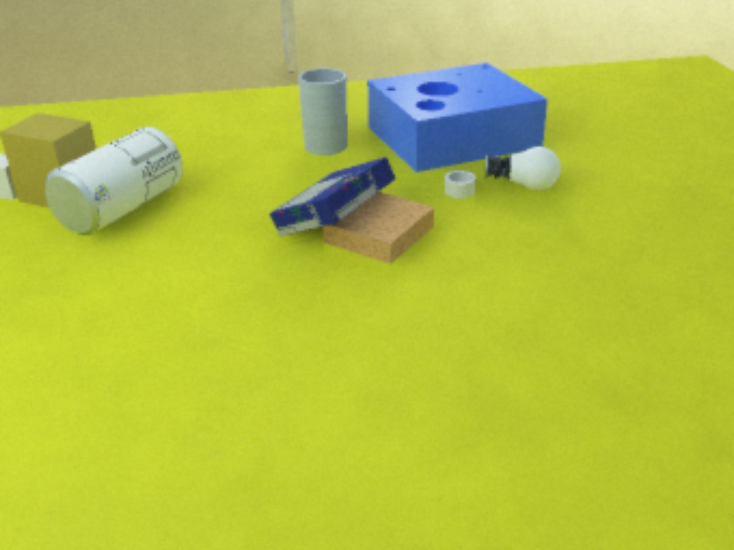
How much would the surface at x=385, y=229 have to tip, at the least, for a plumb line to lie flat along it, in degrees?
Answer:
89
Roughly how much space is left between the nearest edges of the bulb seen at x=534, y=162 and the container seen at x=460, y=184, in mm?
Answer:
10
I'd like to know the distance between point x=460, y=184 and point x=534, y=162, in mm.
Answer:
77
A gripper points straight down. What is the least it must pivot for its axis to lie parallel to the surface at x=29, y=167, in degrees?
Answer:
0
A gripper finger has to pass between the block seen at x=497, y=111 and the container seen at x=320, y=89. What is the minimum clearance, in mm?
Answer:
40
